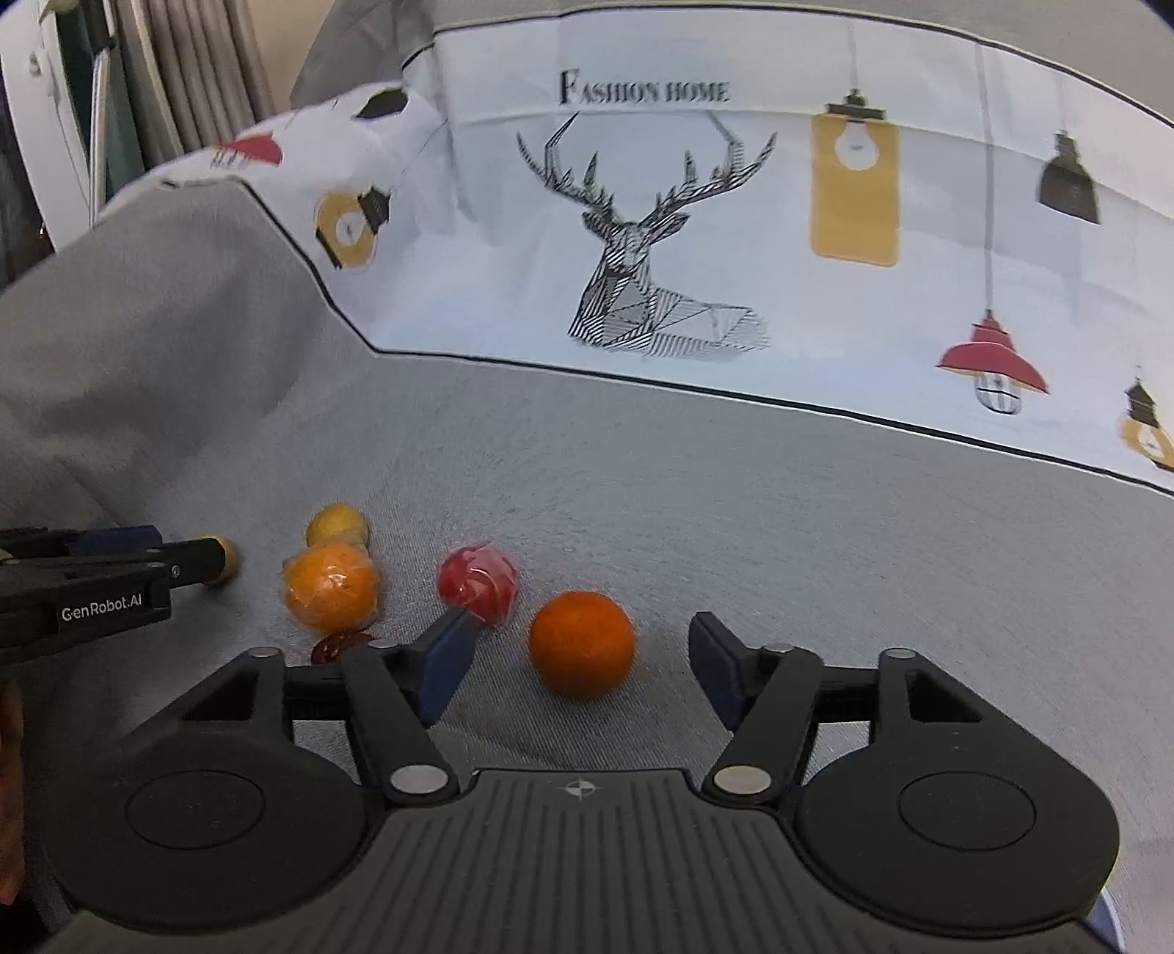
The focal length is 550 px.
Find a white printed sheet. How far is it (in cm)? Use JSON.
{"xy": [734, 219], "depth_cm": 33.0}
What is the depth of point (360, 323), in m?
0.36
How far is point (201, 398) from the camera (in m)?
0.27
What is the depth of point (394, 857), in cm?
4.4
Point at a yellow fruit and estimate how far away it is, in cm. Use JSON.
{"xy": [336, 525], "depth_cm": 22.4}
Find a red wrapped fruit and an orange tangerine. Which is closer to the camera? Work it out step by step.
Red wrapped fruit: at (479, 583), depth ≈ 19.8 cm
Orange tangerine: at (582, 644), depth ≈ 17.7 cm
Comparison: 17.7 < 19.8
Answer: orange tangerine
